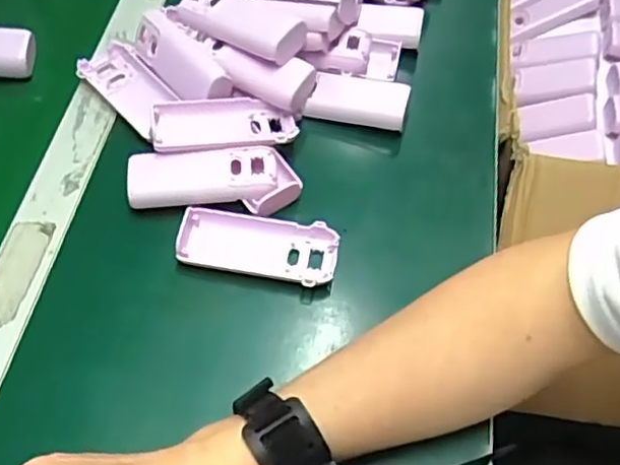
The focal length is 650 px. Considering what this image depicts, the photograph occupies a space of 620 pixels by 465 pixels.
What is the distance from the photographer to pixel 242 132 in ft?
1.60

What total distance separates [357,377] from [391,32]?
31.4 cm

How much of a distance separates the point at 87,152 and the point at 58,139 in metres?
0.03

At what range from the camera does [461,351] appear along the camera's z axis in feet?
1.16

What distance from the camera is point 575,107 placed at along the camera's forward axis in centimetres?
60.1

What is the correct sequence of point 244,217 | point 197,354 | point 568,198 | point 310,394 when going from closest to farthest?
point 310,394
point 197,354
point 244,217
point 568,198

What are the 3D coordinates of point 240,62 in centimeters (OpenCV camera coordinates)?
(-5.2, -12.7, 48.6)

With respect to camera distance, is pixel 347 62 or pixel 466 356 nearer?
pixel 466 356

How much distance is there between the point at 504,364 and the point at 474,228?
0.17 metres

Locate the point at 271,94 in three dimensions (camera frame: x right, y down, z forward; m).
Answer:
(-0.029, -0.104, 0.489)

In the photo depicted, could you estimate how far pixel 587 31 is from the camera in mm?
656

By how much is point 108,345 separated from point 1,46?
27.5 centimetres

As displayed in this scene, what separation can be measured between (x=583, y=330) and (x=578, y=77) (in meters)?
0.35

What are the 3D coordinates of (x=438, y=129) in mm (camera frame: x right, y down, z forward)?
(103, -83, 527)

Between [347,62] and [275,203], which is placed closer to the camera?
[275,203]

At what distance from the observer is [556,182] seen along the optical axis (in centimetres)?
51.2

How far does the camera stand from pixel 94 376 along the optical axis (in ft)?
1.30

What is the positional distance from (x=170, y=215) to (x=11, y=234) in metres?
0.11

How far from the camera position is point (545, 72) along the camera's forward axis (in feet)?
2.10

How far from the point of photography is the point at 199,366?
1.329ft

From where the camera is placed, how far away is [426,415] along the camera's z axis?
0.35m

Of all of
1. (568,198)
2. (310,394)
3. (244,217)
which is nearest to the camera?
(310,394)
